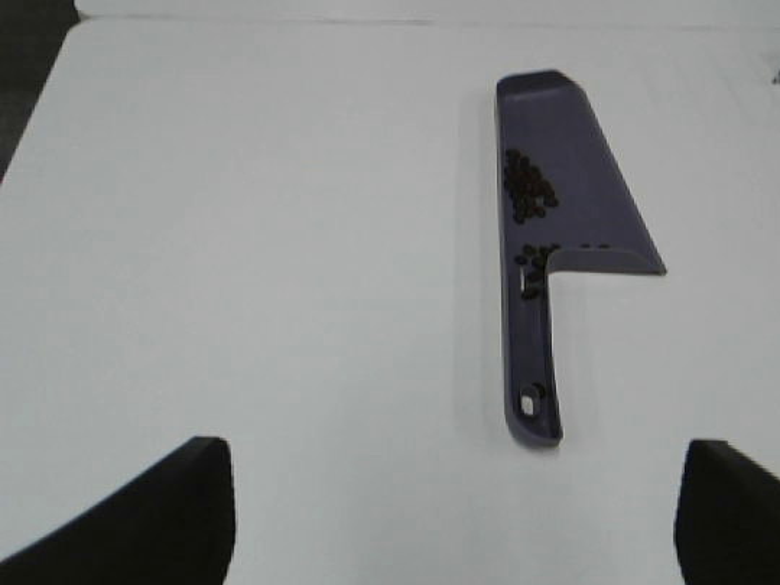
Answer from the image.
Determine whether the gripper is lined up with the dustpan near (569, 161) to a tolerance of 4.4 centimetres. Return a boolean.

False

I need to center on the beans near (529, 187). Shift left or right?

Right

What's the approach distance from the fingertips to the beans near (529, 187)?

34.2 centimetres

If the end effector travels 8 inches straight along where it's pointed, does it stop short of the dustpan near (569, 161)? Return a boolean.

True

